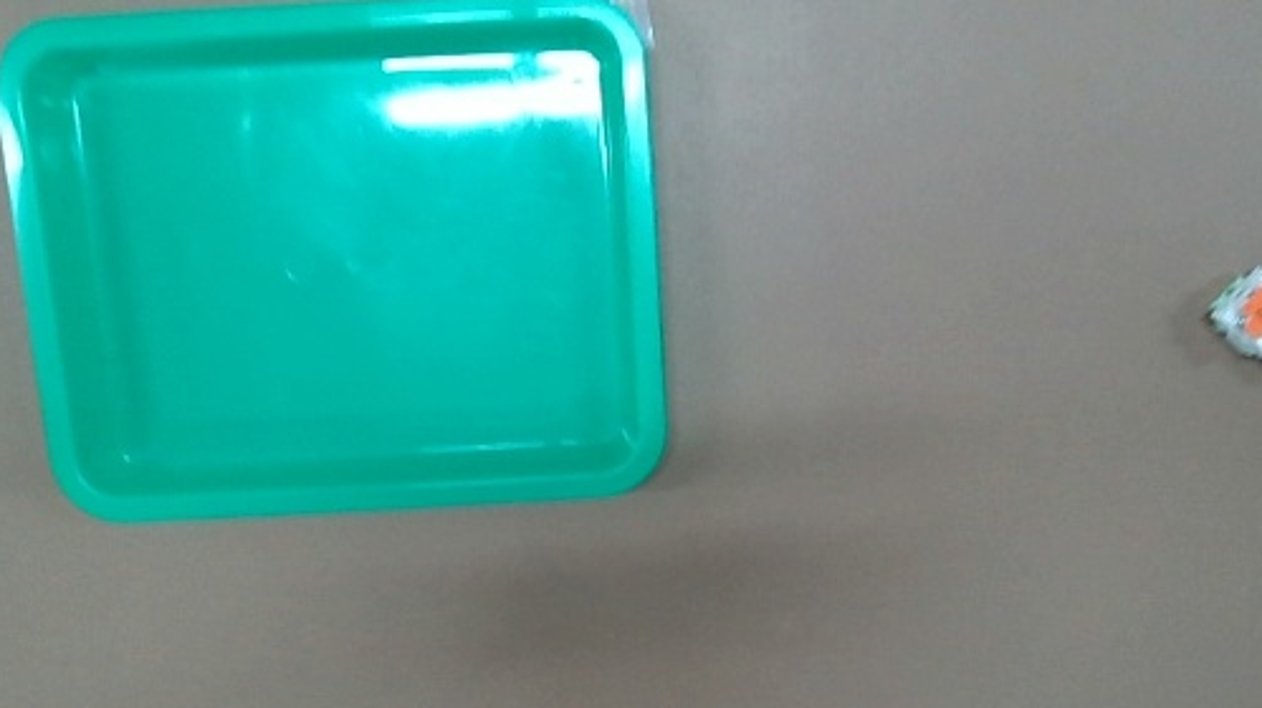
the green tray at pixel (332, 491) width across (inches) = 13.2
